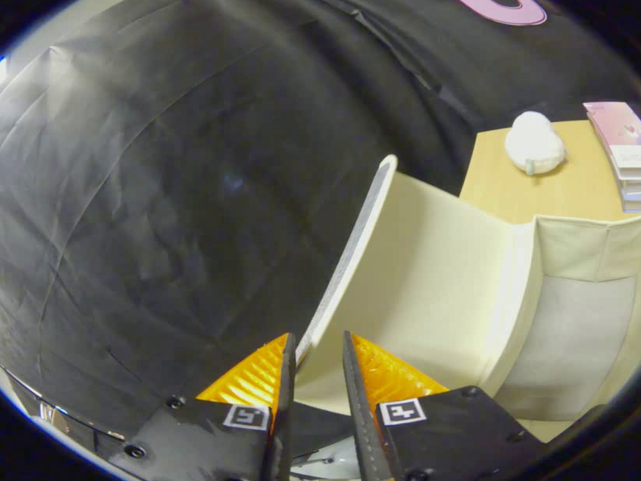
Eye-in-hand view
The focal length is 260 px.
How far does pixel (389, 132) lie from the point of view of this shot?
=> ~57.4 centimetres.
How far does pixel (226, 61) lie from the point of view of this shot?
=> ~37.5 centimetres.
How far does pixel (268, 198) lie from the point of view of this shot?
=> ~46.5 centimetres.
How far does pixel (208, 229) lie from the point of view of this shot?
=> ~42.4 centimetres.
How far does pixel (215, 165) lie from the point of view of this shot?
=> ~41.2 centimetres.
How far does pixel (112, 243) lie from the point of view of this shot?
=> ~34.8 centimetres.
